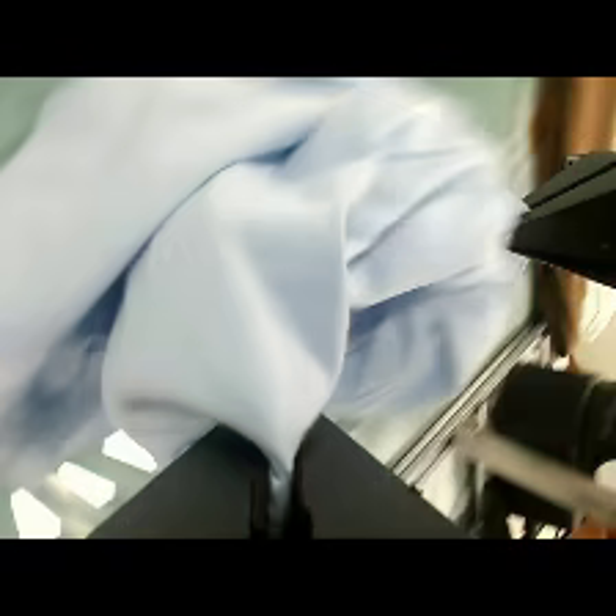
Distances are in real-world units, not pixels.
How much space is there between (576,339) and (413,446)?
346 millimetres

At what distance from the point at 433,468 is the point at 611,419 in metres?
0.15

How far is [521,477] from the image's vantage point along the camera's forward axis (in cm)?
54.4

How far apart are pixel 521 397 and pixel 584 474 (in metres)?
0.09

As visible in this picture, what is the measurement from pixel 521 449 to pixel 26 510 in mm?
431

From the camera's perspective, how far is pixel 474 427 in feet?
1.86

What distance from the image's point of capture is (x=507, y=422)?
0.58 m

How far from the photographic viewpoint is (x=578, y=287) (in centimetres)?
71.5

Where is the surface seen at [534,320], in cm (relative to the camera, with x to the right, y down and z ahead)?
(25.7, 0.2, 68.6)

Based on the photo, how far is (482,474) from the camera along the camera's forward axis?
1.915 feet

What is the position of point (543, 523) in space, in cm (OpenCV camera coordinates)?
(21.6, 17.4, 55.9)

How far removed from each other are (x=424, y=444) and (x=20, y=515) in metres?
0.33

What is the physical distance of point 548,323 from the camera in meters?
0.71

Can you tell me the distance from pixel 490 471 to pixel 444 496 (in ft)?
0.22

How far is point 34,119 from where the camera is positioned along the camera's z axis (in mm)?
214

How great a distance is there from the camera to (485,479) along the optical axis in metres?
0.59

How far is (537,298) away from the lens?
2.255 feet

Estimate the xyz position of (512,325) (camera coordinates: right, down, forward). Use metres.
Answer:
(0.216, 0.007, 0.632)
